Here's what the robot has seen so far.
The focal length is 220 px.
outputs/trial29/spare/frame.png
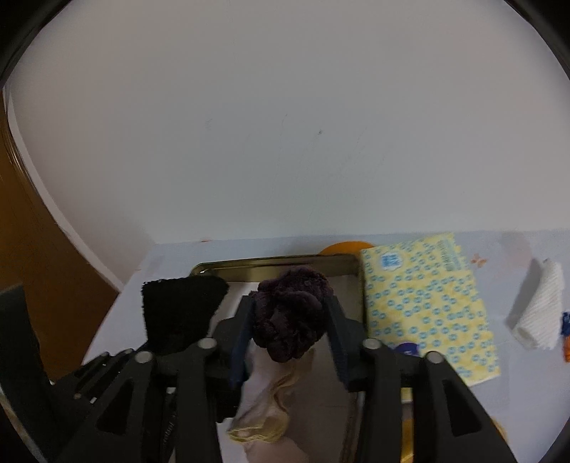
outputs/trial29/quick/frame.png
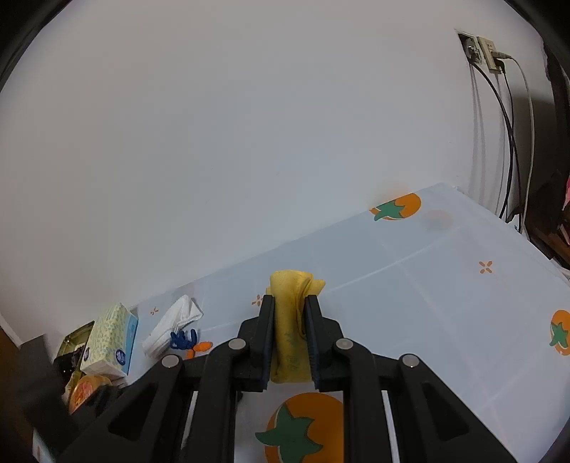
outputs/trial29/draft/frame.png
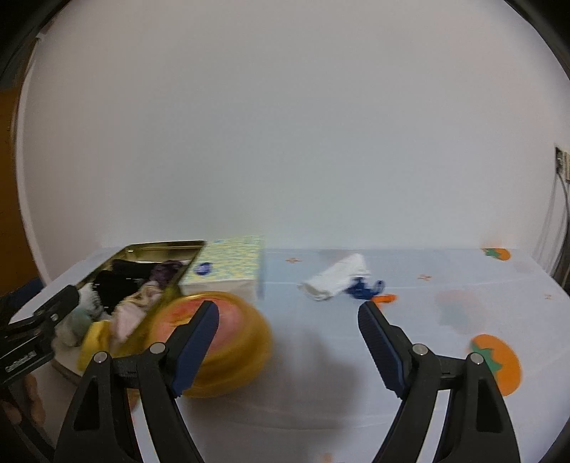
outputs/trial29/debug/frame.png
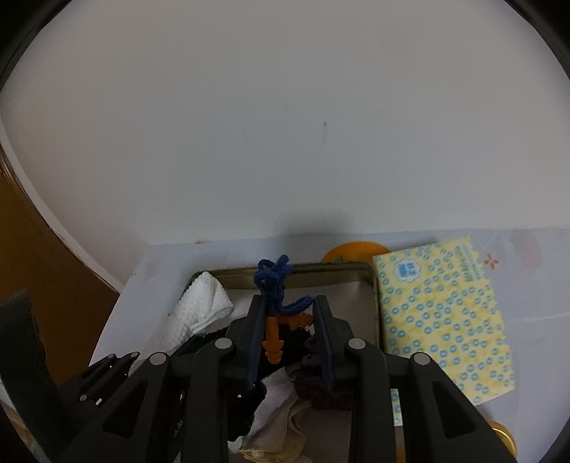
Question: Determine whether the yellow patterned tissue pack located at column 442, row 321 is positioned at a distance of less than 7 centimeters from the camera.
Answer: No.

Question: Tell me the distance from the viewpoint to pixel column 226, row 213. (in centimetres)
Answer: Approx. 30.0 centimeters.

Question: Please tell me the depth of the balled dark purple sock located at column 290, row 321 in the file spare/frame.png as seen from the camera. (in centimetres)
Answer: Approx. 10.7 centimeters.

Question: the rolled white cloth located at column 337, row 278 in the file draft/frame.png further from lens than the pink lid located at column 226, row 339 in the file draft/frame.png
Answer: Yes.

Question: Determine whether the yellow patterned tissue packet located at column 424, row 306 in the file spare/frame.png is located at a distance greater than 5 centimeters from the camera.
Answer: Yes.

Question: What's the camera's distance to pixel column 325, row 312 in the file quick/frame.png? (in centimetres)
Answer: Approx. 21.4 centimeters.

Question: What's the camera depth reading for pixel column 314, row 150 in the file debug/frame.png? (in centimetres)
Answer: Approx. 20.2 centimeters.

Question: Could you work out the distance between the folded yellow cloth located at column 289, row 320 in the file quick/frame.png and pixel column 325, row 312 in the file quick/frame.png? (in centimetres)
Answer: Approx. 11.4 centimeters.

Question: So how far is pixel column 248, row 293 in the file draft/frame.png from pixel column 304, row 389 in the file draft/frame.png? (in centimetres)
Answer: Approx. 12.7 centimeters.

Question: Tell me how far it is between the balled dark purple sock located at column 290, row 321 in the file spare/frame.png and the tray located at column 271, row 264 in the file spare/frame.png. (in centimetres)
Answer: Approx. 8.6 centimeters.

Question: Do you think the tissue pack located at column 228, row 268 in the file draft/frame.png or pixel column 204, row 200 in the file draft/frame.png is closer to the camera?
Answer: The tissue pack located at column 228, row 268 in the file draft/frame.png.

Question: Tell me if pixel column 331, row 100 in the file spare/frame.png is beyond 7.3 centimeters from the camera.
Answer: Yes.

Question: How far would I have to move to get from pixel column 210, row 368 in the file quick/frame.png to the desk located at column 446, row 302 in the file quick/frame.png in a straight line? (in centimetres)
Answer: Approx. 20.3 centimeters.

